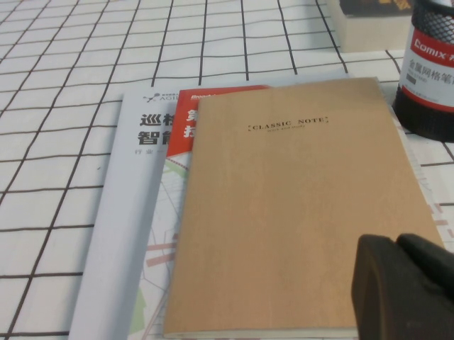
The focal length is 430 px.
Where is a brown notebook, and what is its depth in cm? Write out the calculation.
Pixel: (298, 205)
Opposite edges: (183, 208), (428, 207)
Size in pixels = √((428 − 183)² + (208 − 207)²) = 245 px
True size ≈ 15.0 cm
Depth = focal length × true size / size in pixels = 430 × 15.0 / 245 = 26.3 cm
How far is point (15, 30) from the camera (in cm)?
59.9
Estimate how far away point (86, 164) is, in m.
0.361
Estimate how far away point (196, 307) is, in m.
0.229
